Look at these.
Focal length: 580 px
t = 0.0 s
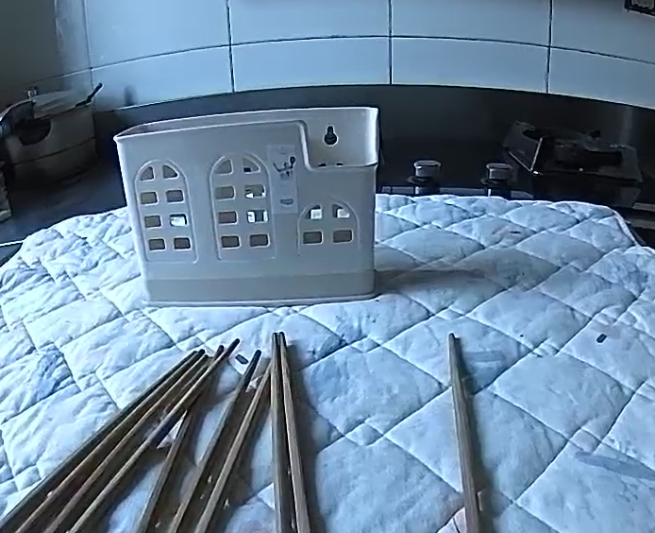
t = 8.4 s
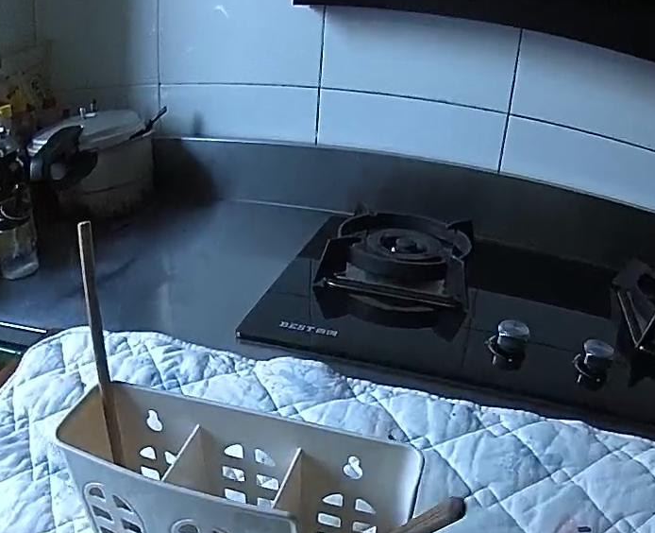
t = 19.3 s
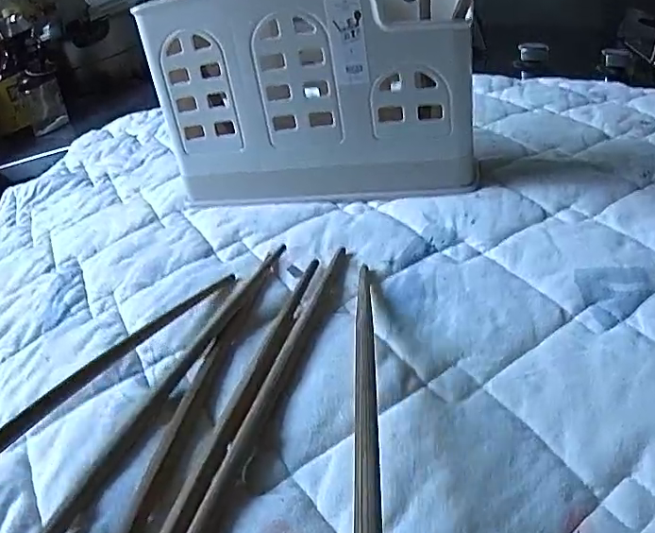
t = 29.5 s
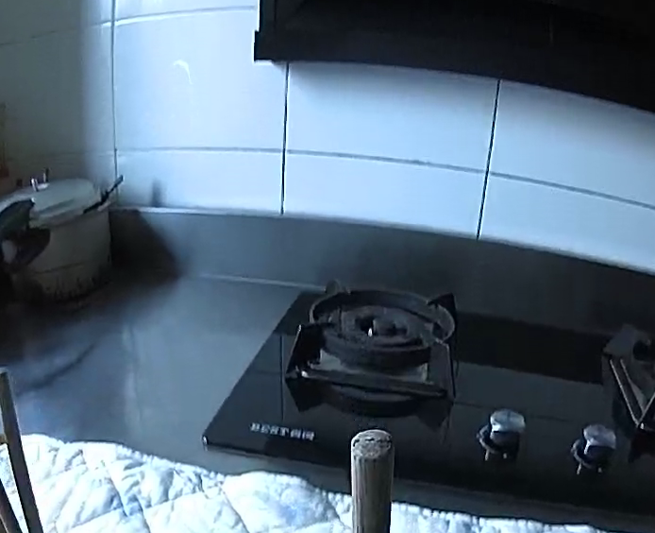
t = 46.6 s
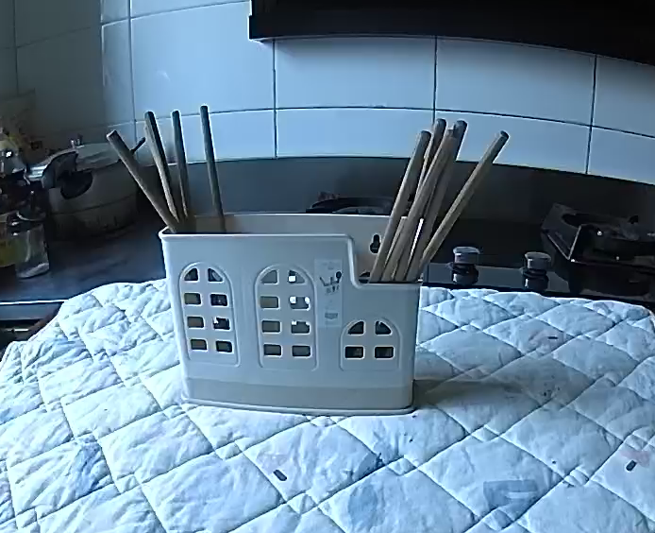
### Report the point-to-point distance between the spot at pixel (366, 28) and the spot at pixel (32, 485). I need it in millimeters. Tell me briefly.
About 983 millimeters.

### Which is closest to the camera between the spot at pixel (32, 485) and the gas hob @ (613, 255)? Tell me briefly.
The spot at pixel (32, 485) is closer to the camera.

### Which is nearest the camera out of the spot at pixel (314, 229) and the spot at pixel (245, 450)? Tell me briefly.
It's the spot at pixel (245, 450).

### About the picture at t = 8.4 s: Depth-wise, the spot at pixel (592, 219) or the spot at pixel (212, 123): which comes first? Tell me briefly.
Going with the spot at pixel (592, 219).

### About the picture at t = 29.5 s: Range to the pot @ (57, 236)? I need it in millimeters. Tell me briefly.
Estimated at 857 millimeters.

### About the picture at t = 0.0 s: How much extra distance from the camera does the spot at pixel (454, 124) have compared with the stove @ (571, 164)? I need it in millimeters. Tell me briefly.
It's 264 millimeters farther away.

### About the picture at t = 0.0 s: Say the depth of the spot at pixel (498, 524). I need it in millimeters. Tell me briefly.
233 millimeters, roughly.

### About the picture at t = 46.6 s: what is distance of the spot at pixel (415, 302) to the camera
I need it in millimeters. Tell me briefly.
Its depth is about 415 millimeters.

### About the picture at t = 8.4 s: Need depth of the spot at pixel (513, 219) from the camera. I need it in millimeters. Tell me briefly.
The spot at pixel (513, 219) sits about 971 millimeters away.

